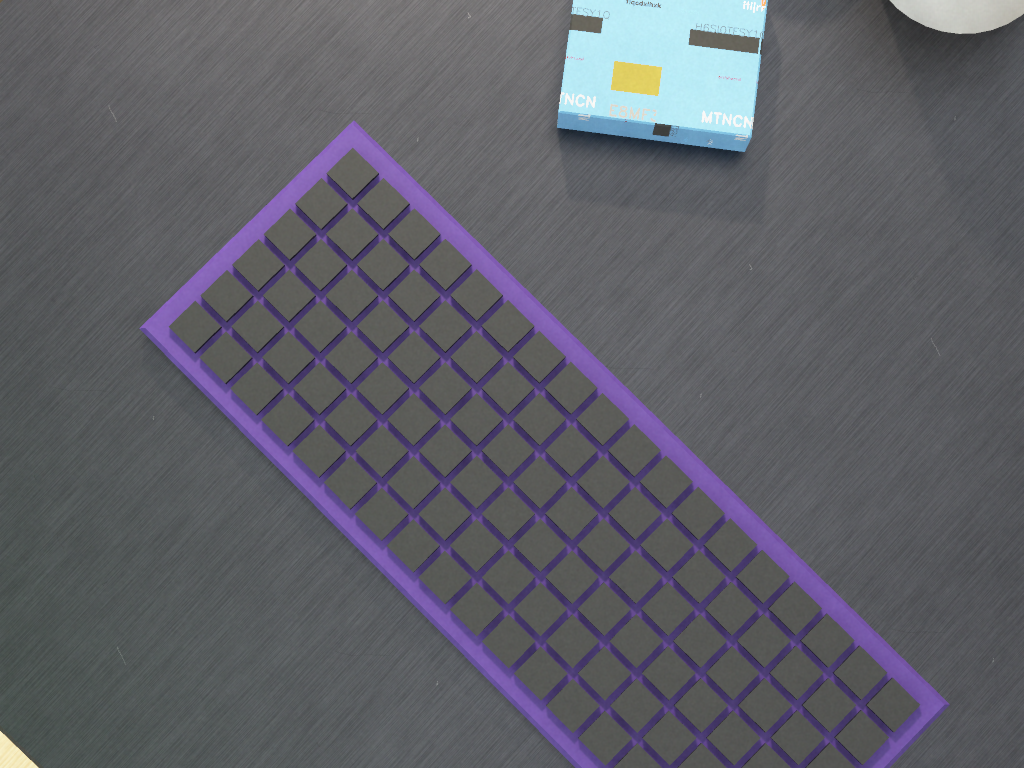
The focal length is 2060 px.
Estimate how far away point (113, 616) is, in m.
0.887
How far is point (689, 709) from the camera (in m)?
0.865
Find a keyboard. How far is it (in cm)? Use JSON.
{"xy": [525, 489], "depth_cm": 87.7}
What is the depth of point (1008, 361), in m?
0.901
